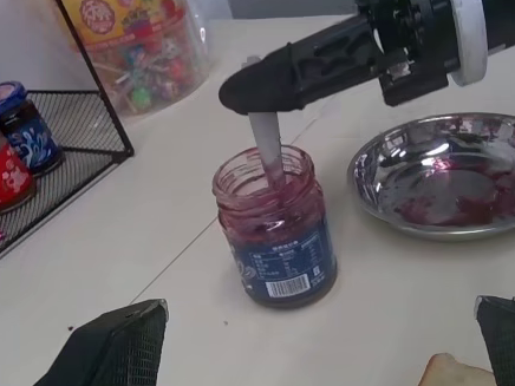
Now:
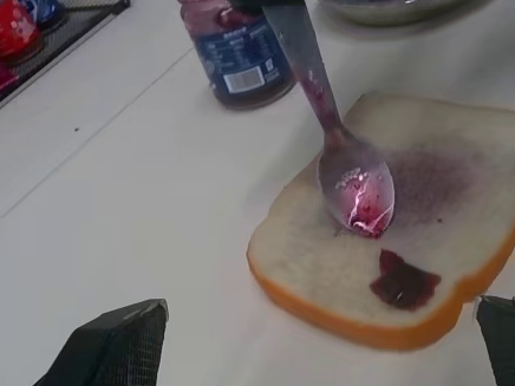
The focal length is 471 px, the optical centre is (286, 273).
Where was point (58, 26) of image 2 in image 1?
[53, 168]
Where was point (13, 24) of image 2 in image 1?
[4, 175]
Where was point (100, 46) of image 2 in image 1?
[100, 204]
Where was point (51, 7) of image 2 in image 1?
[47, 151]
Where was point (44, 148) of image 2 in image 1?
[30, 351]
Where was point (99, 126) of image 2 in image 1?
hidden
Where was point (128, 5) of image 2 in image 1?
[131, 154]
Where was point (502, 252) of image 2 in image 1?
out of view
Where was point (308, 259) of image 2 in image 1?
out of view
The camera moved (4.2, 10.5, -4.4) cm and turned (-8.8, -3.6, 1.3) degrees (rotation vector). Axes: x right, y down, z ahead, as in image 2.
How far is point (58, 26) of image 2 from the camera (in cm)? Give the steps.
Same point in image 1: (53, 168)
Lens distortion: too large to triangulate
Estimated depth ≈ 54.0 cm
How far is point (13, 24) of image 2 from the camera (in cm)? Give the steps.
Same point in image 1: (4, 175)
Lens distortion: too large to triangulate
Estimated depth ≈ 48.1 cm
